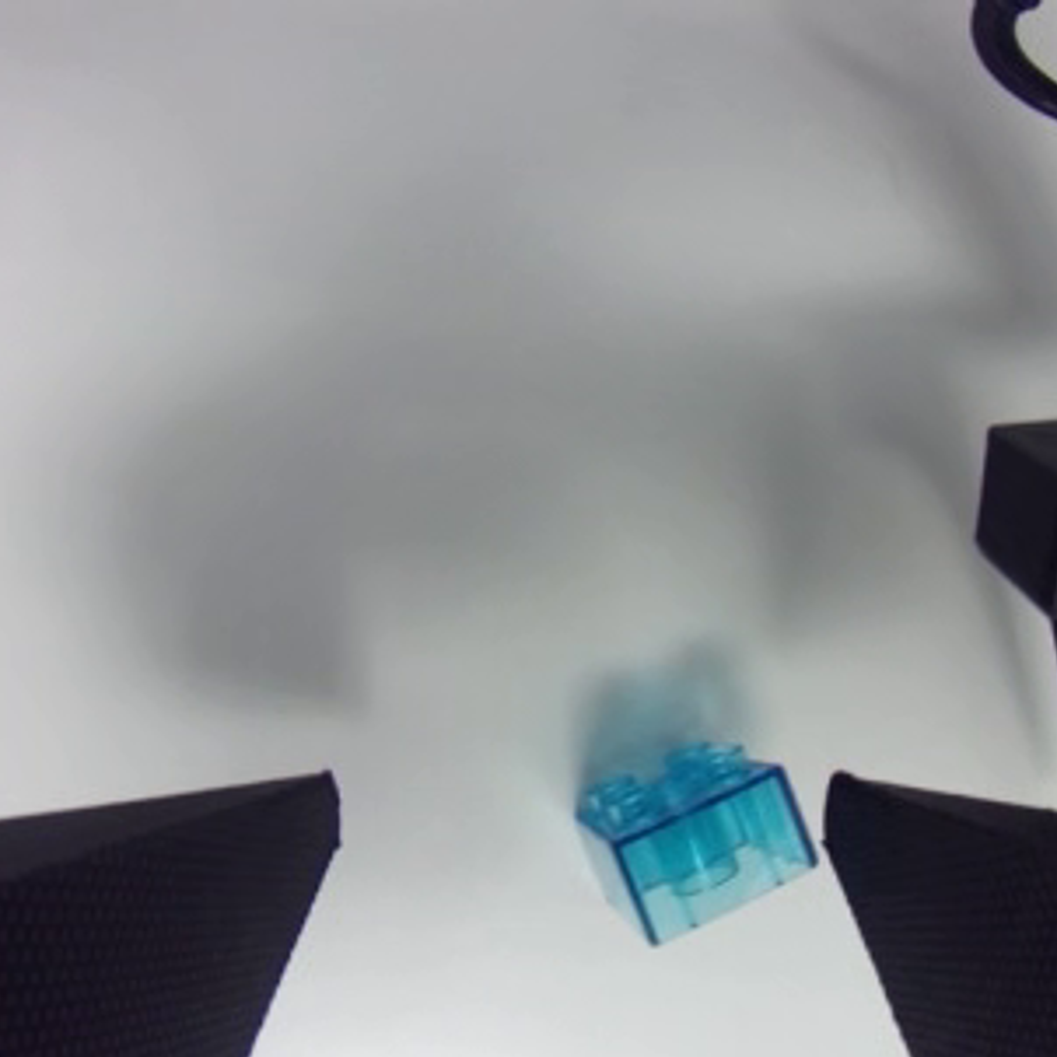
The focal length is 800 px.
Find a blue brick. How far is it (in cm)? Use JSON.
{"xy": [698, 841], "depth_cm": 12.2}
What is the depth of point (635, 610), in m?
0.155
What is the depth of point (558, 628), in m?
0.152
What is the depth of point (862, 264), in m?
0.179
